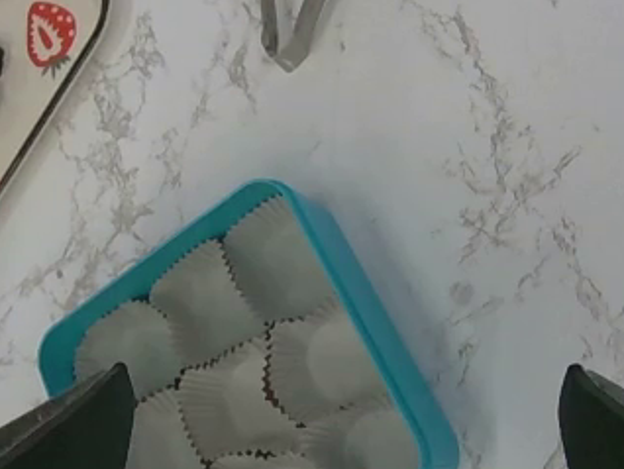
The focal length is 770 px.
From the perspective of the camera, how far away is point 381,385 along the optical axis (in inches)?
15.85

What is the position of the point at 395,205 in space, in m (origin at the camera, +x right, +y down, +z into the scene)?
(0.048, -0.016, 0.438)

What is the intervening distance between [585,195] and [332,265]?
13.7 cm

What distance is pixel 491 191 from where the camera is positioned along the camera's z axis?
41.6 centimetres

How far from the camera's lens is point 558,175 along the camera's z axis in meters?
0.402

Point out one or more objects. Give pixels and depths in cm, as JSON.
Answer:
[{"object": "strawberry-print tray", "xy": [42, 83], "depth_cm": 57.6}]

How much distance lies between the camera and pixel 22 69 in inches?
23.17

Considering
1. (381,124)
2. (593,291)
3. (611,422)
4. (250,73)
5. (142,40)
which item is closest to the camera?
(611,422)

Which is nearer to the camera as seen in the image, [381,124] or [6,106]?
[381,124]

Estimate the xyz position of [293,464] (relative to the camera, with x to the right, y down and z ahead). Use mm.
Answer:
(-10, 121, 398)

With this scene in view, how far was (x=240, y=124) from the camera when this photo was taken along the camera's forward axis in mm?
497

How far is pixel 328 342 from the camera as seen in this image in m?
0.411

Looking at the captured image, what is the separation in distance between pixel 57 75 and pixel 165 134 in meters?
0.110

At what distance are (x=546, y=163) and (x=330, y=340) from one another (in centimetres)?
14.9

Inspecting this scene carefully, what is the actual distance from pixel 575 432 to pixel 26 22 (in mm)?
568

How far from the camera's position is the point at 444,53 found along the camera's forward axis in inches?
17.61

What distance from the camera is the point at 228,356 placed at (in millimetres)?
428

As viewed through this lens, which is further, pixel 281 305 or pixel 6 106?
pixel 6 106
